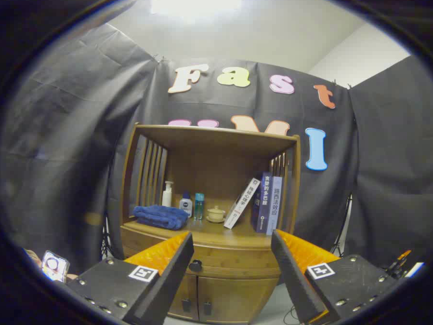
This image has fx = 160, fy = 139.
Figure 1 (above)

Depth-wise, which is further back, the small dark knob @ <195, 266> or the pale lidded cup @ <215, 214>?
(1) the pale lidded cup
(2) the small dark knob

(1)

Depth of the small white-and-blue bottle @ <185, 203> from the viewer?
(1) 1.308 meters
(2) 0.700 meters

(2)

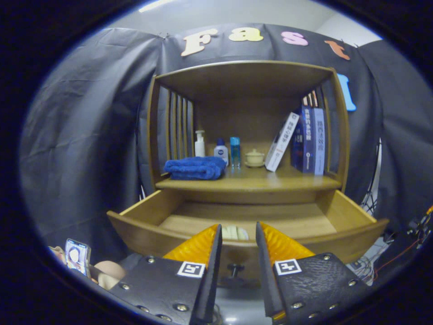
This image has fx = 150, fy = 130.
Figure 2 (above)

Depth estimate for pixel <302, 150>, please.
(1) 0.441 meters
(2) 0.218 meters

(1)

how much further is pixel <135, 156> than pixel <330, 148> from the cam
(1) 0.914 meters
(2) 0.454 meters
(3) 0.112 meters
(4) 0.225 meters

(2)

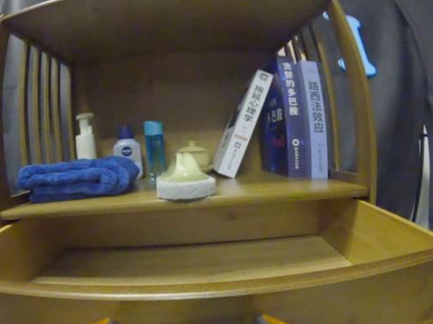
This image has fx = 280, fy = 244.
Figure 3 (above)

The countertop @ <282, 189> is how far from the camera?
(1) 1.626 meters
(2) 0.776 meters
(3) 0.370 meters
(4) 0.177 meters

(3)

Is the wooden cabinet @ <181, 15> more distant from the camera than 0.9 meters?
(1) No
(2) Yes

(1)

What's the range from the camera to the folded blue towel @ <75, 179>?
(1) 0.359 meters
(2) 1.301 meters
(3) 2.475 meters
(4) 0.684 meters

(1)

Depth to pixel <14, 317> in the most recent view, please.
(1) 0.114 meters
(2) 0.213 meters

(1)

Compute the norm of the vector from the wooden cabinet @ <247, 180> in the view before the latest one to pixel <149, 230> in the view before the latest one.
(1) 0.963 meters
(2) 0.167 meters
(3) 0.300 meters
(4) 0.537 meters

(3)

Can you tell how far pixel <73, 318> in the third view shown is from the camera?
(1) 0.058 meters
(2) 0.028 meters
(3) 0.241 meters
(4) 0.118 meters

(4)

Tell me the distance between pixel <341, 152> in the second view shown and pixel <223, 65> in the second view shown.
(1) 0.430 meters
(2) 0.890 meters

(1)

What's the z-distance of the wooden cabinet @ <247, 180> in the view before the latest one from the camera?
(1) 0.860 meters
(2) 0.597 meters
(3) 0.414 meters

(3)

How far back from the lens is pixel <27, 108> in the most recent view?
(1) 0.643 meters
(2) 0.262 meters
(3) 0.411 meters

(3)

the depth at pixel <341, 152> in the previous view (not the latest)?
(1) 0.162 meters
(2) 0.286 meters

(2)

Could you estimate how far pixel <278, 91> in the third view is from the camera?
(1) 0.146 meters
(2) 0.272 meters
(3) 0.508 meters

(3)

